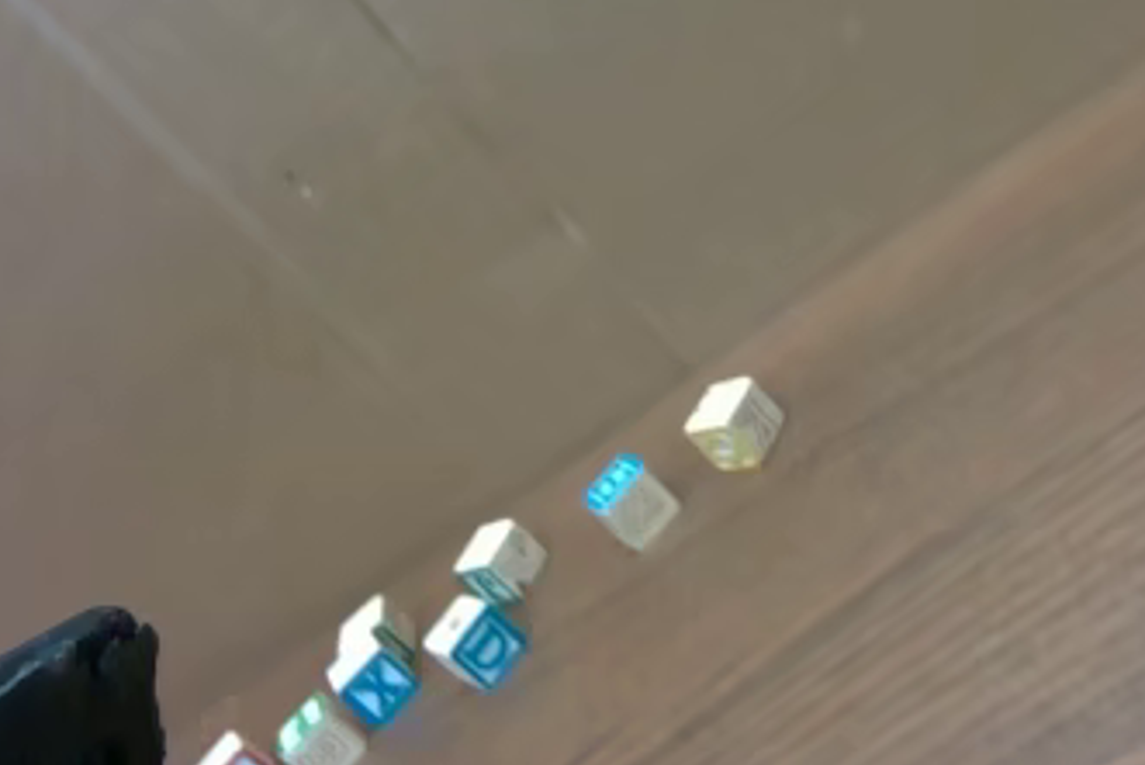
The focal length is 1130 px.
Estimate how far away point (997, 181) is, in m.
0.59
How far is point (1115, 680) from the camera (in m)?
0.31
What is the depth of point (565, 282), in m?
0.65
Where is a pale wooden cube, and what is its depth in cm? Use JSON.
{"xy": [503, 559], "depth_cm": 57.5}
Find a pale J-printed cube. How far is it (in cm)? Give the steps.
Location: (735, 424)
Edge pixels: (704, 397), (767, 452)
Size in pixels = √((767 - 704)² + (452 - 397)²) = 84 px
Real size ≈ 3.9 cm
Depth = focal length · real size / size in pixels = 1130 · 3.9 / 84 = 52.5 cm
